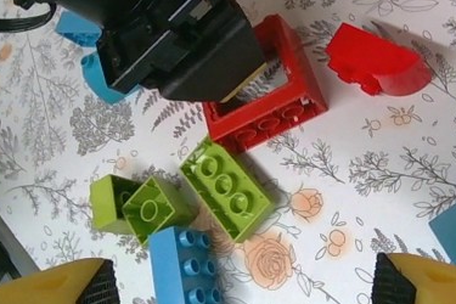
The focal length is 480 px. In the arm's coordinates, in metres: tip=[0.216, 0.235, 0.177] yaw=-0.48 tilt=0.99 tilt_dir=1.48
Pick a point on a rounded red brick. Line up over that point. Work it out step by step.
Rounded red brick: at (371, 61)
Going straight down, the gripper lands at: (419, 300)
Gap right in the picture ≈ 0.002 m
Gap up in the picture ≈ 0.111 m
Picture right, in the arm's axes = (cos(yaw), sin(yaw)) = (cos(-0.48), sin(-0.48)) = (0.887, -0.462)
Picture up, in the arm's axes = (-sin(yaw), cos(yaw)) = (0.462, 0.887)
Move = gap right × picture right + gap up × picture up = 0.002 × (0.887, -0.462) + 0.111 × (0.462, 0.887) = (0.053, 0.098) m
New position = tip + move = (0.216, 0.235) + (0.053, 0.098) = (0.269, 0.333) m
Distance to move = √(0.053² + 0.098²) = 0.111 m
Lined up to begin with (within 0.02 m)? 0.111 ≥ 0.02, so no
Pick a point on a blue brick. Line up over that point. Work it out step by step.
Blue brick: at (187, 286)
Going straight down, the gripper lands at: (419, 300)
Gap right in the picture ≈ -0.114 m
Gap up in the picture ≈ 0.011 m
Picture right, in the arm's axes = (cos(yaw), sin(yaw)) = (cos(-0.48), sin(-0.48)) = (0.887, -0.462)
Picture up, in the arm's axes = (-sin(yaw), cos(yaw)) = (0.462, 0.887)
Move = gap right × picture right + gap up × picture up = -0.114 × (0.887, -0.462) + 0.011 × (0.462, 0.887) = (-0.096, 0.062) m
New position = tip + move = (0.216, 0.235) + (-0.096, 0.062) = (0.120, 0.297) m
Distance to move = √((-0.096)² + 0.062²) = 0.114 m
Lined up to begin with (within 0.02 m)? 0.114 ≥ 0.02, so no
